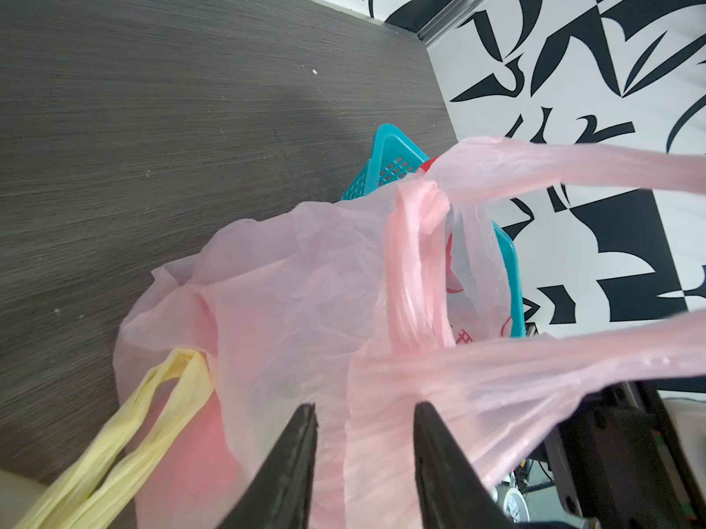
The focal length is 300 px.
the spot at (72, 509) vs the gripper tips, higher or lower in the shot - lower
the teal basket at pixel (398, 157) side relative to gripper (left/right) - right
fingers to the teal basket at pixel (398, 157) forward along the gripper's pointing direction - 29.3 cm
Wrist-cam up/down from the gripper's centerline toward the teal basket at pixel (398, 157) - up
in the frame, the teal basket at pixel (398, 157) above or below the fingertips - above
